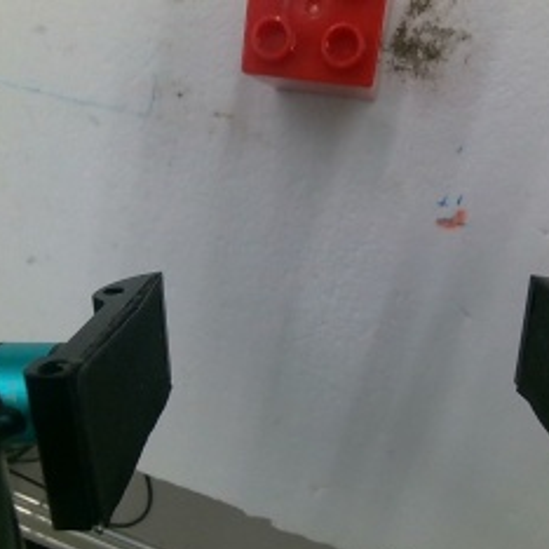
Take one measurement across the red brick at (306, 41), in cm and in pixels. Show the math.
Real span: about 3.0 cm
Opposite edges: (245, 34), (378, 50)
Span in the image = sqrt((378 - 245)^2 + (50 - 34)^2) = 134 px
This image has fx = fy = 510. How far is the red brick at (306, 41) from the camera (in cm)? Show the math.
Distance = focal length * real span / span in the image = 510 * 3.0 / 134 = 11.4 cm
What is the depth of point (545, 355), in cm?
9.4
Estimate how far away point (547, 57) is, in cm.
14.1
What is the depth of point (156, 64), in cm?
16.1
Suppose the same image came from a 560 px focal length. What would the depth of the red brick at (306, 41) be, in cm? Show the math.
Distance = focal length * real span / span in the image = 560 * 3.0 / 134 = 12.5 cm
